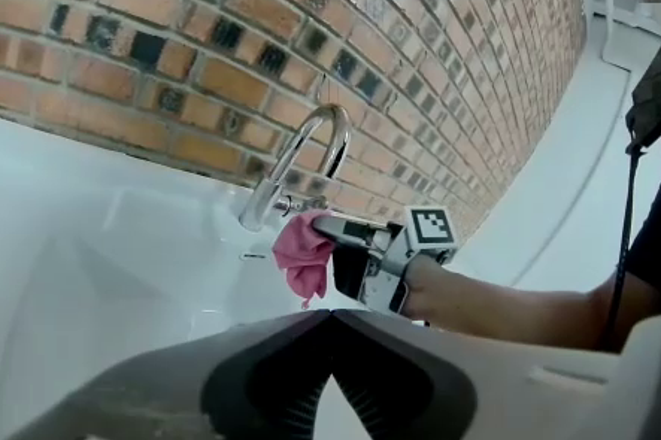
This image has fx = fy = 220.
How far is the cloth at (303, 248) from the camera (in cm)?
32.6
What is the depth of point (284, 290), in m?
0.40
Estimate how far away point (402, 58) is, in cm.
41.3
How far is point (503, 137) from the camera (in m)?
0.78
